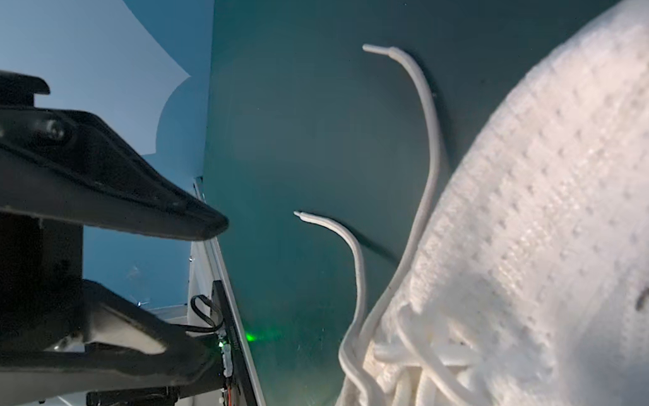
**Question:** pixel <26, 298> vs pixel <457, 234>, which is further away
**Answer:** Pixel <26, 298> is the more distant one.

**Question:** pixel <441, 10> vs pixel <576, 180>, which is further away
**Answer:** Pixel <441, 10> is the more distant one.

**Question:** pixel <278, 264> vs pixel <553, 4>, which is further away
**Answer:** Pixel <278, 264> is the more distant one.

**Question:** what depth is pixel <14, 288> at
Roughly is fine.
**Answer:** Pixel <14, 288> sits about 0.15m away.

**Question:** How far is it from pixel <576, 180> over to pixel <26, 298>? Roughly is fine.
**Answer:** My estimate is 0.18m.

